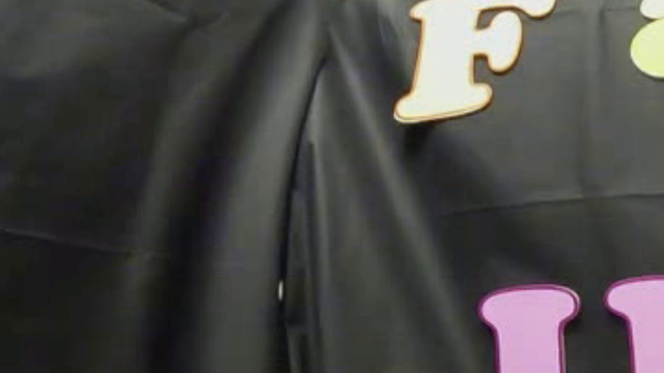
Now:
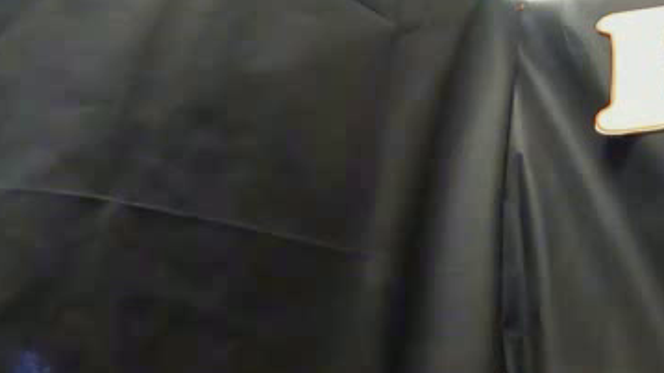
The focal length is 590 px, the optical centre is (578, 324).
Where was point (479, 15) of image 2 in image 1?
[291, 6]
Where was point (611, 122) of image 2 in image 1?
[409, 110]
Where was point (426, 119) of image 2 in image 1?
[213, 110]
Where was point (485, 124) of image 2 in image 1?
[280, 116]
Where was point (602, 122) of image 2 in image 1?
[400, 110]
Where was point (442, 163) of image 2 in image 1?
[230, 155]
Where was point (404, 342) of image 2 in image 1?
[177, 341]
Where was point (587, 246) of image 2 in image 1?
[373, 238]
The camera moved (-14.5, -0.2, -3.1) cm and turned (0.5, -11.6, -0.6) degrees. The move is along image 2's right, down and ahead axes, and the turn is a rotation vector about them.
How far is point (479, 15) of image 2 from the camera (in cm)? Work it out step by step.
Same point in image 1: (291, 6)
Lens distortion: too large to triangulate
Estimated depth ≈ 95.3 cm
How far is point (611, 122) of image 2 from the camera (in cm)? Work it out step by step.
Same point in image 1: (409, 110)
Lens distortion: too large to triangulate
Estimated depth ≈ 95.6 cm
